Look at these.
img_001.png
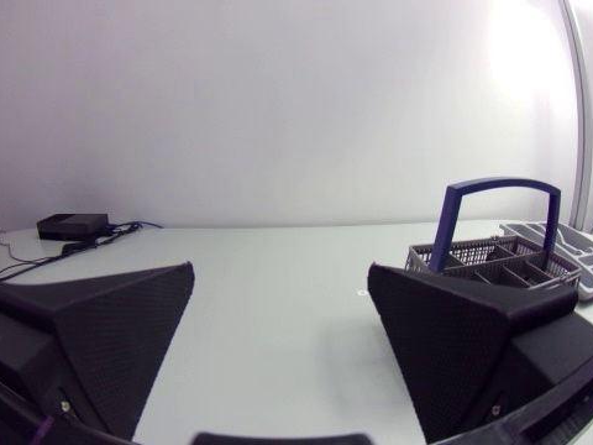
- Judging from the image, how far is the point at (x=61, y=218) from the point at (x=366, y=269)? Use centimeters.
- About 88.1 centimetres
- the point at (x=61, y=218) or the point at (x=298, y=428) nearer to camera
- The point at (x=298, y=428)
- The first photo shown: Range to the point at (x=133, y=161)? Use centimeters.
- About 72.2 centimetres
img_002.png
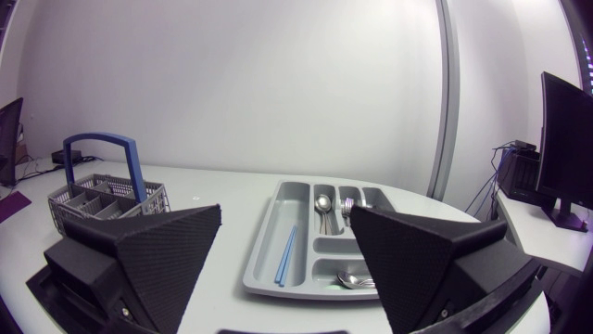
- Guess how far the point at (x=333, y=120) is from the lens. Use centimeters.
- About 78.1 centimetres
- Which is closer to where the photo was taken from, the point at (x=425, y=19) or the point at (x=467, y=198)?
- The point at (x=425, y=19)
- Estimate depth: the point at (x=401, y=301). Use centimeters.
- About 5.9 centimetres
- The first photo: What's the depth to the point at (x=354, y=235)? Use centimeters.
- About 73.0 centimetres
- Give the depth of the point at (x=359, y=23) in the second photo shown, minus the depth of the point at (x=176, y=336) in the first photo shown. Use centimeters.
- 35.6 centimetres
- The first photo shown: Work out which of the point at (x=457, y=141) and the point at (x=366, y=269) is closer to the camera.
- The point at (x=366, y=269)
